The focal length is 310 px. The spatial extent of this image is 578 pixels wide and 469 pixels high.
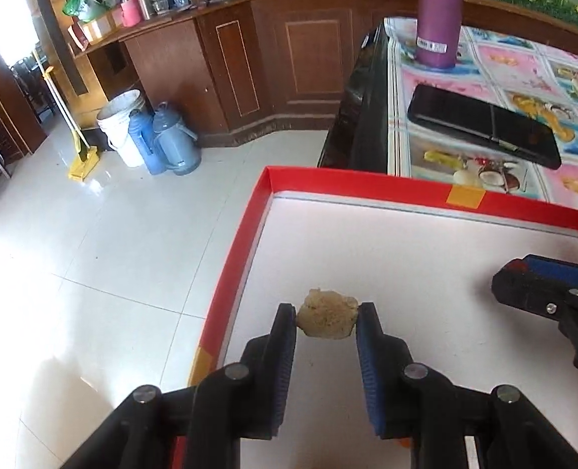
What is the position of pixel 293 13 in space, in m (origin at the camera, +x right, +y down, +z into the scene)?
(-0.008, -0.908, 1.035)

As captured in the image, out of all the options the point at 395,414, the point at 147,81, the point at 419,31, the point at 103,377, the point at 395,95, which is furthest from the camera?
the point at 147,81

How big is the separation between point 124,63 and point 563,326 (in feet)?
6.990

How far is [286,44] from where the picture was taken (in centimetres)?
116.6

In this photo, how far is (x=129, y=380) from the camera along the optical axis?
3.070ft

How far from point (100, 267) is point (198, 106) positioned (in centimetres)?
89.7

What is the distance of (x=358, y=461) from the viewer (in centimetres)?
11.8

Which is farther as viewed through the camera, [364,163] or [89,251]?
[89,251]

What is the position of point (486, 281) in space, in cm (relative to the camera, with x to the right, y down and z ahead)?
(12.3, 3.0, 16.4)

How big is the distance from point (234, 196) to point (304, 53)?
71.1 cm

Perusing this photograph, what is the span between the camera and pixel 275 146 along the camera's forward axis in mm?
1501

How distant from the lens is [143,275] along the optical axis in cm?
118.5

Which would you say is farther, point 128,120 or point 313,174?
point 128,120

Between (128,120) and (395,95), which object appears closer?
(395,95)

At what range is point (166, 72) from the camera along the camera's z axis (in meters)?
1.230

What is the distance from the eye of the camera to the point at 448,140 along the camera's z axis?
25.7 cm

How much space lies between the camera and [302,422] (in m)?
0.134

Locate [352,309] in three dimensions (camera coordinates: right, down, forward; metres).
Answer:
(0.024, 0.029, 0.114)

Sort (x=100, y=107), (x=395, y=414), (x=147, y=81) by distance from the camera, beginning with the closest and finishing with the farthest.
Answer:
(x=395, y=414) → (x=147, y=81) → (x=100, y=107)

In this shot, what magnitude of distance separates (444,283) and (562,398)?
113mm

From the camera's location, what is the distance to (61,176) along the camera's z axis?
1.842m

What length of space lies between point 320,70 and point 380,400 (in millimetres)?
1417

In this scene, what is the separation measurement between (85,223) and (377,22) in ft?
5.706
